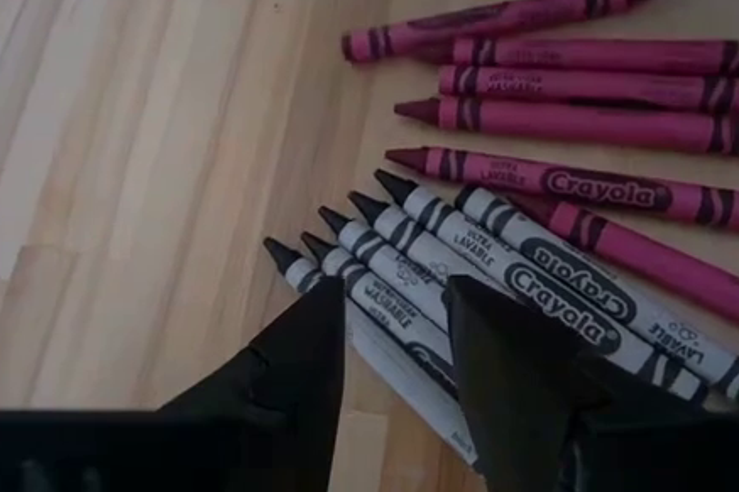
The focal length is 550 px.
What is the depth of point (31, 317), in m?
0.18
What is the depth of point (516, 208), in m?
0.14
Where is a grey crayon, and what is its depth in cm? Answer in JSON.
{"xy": [396, 269], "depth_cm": 13.9}
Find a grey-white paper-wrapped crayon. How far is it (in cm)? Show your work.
Position in the image: (501, 262)
Opposite edges: (375, 177), (703, 402)
Size in the image = √((703 − 375)² + (402 − 177)²) = 398 px
Real size ≈ 9.1 cm
Depth = focal length × real size ÷ size in the image = 550 × 9.1 ÷ 398 = 12.6 cm
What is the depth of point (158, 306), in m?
0.16
